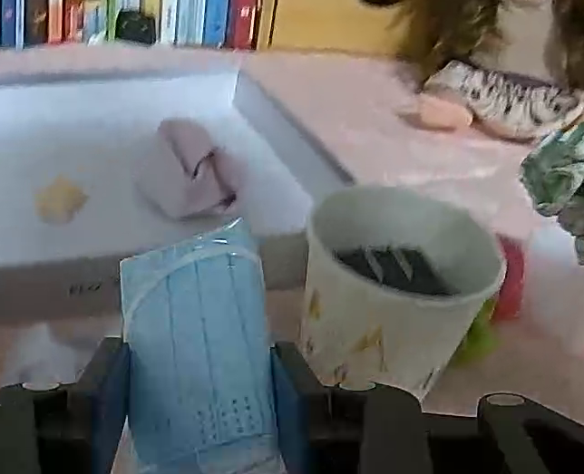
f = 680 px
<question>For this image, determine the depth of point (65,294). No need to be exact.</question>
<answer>30 centimetres</answer>
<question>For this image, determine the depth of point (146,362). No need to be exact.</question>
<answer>13 centimetres</answer>
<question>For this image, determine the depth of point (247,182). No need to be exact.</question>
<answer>44 centimetres</answer>
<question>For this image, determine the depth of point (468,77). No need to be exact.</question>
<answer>60 centimetres</answer>
